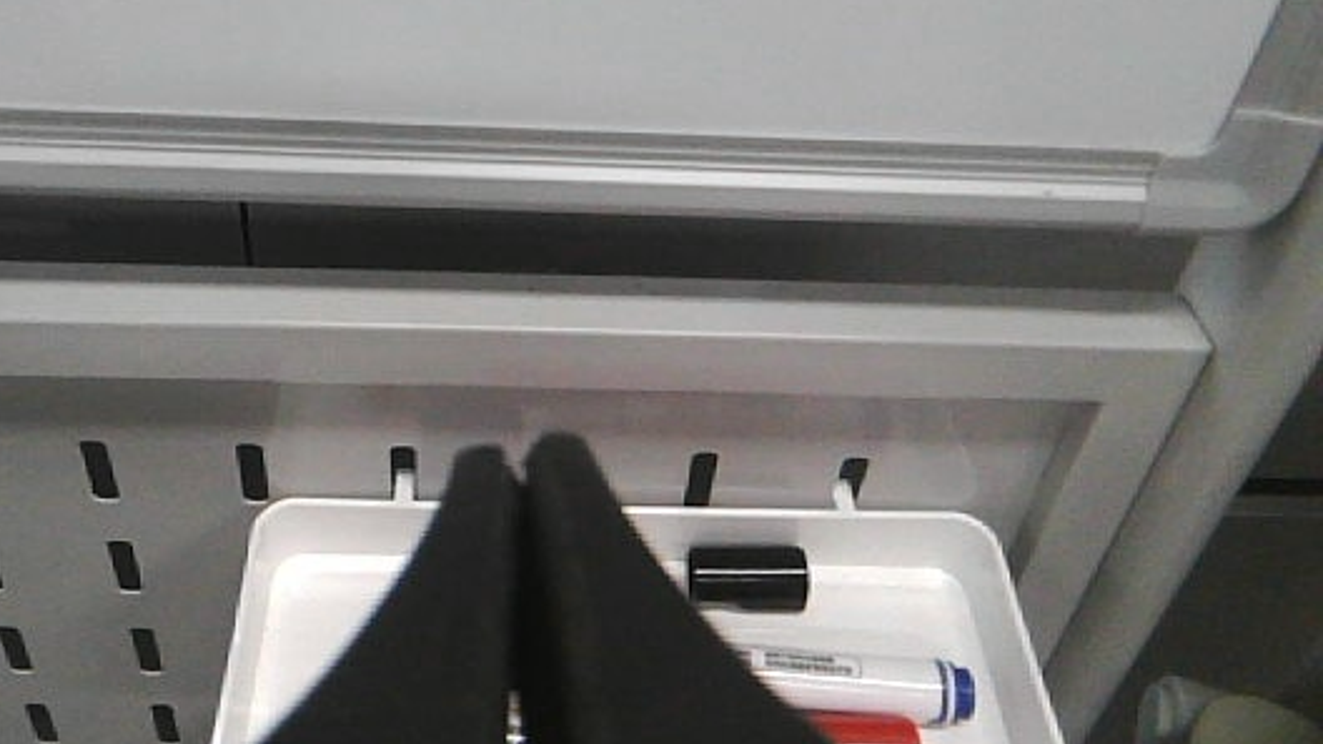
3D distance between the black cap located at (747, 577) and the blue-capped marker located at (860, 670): 3 cm.
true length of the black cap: 3 cm.
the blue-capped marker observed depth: 31 cm.
